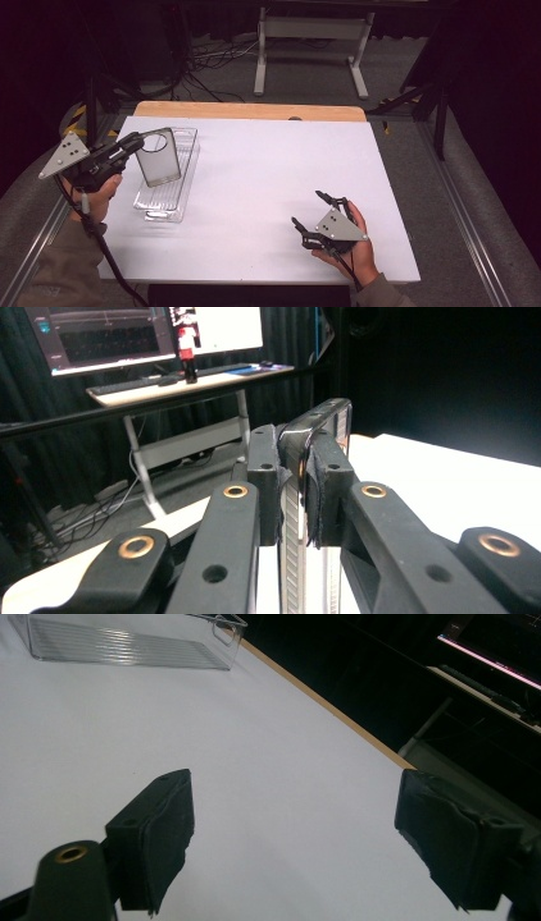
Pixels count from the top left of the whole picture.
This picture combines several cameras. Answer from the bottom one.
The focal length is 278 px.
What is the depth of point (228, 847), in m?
0.196
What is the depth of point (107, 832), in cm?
6.2
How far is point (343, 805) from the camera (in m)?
0.288
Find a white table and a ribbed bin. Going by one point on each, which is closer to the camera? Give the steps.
White table: pixel (255, 781), depth ≈ 26.2 cm
Ribbed bin: pixel (128, 646), depth ≈ 35.6 cm
Depths: 26.2 < 35.6
Closer to the camera: white table
